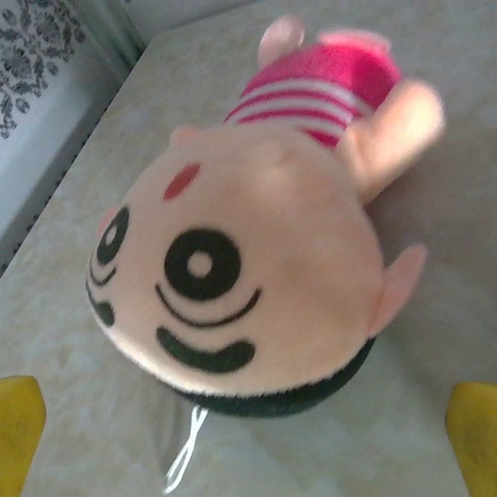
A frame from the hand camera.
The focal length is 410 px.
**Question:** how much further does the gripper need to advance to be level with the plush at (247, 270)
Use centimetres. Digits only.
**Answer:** 2.4

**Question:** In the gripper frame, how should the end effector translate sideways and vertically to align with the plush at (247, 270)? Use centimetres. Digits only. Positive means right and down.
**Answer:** [0.1, -2.1]

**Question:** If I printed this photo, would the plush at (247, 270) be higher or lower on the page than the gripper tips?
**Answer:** Higher

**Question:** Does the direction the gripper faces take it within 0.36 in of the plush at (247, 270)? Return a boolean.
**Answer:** False

